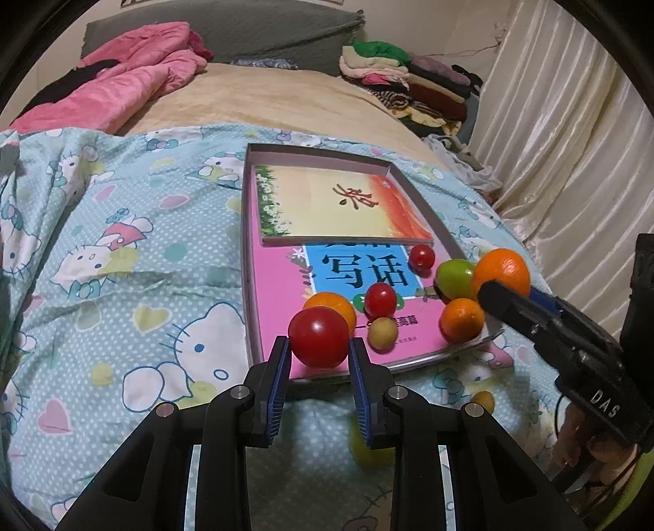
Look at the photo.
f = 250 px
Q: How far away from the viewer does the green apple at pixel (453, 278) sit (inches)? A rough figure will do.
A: 9
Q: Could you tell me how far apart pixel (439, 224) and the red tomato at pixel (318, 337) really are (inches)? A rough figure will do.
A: 10
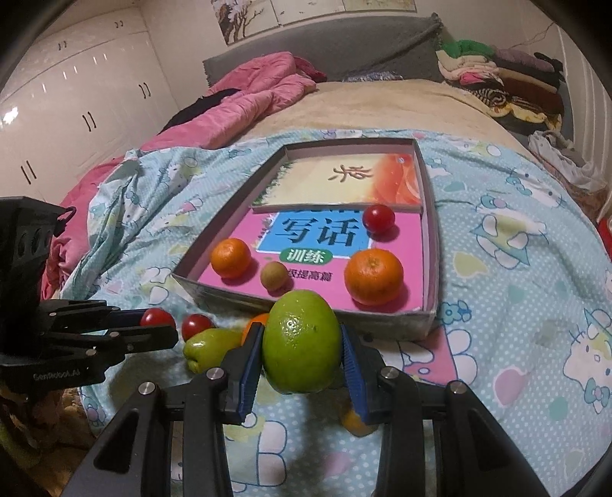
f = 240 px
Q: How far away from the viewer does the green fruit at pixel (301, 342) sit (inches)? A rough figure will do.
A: 4
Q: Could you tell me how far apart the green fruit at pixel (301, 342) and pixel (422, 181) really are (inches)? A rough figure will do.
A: 9
